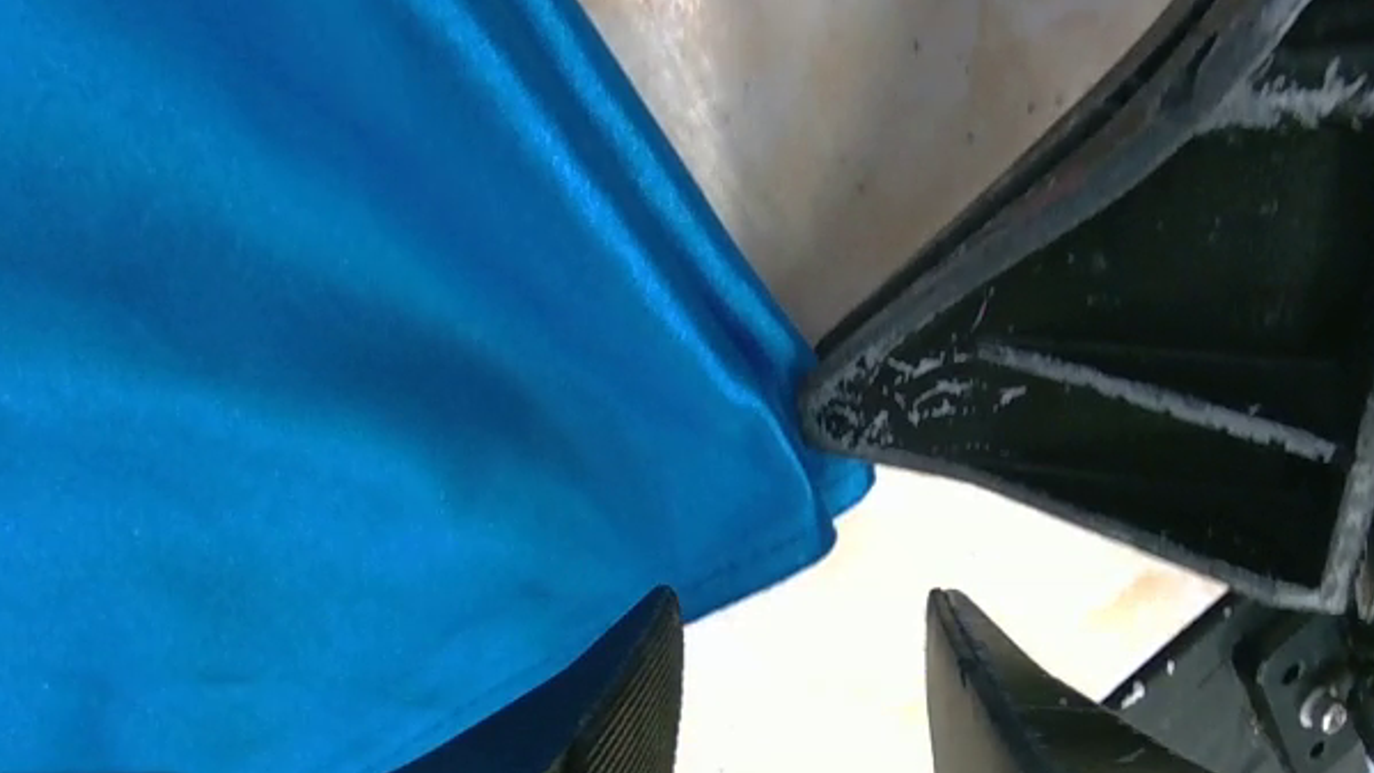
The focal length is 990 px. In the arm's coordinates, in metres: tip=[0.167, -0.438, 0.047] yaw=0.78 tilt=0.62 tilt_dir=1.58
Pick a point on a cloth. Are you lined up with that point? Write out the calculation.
Cloth: at (313, 358)
Where the gripper would land, going straight down: (741, 544)
Error right in the picture ≈ -0.060 m
Error up in the picture ≈ 0.041 m
Picture right, in the arm's axes = (cos(yaw), sin(yaw)) = (cos(0.78), sin(0.78)) = (0.711, 0.703)
Picture up, in the arm's axes = (-sin(yaw), cos(yaw)) = (-0.703, 0.711)
Move = error right × picture right + error up × picture up = -0.060 × (0.711, 0.703) + 0.041 × (-0.703, 0.711) = (-0.071, -0.013) m
New position = tip + move = (0.167, -0.438) + (-0.071, -0.013) = (0.096, -0.451) m
Distance to move = √((-0.071)² + (-0.013)²) = 0.072 m
Lined up (within 0.02 m)? 0.072 ≥ 0.02, so no
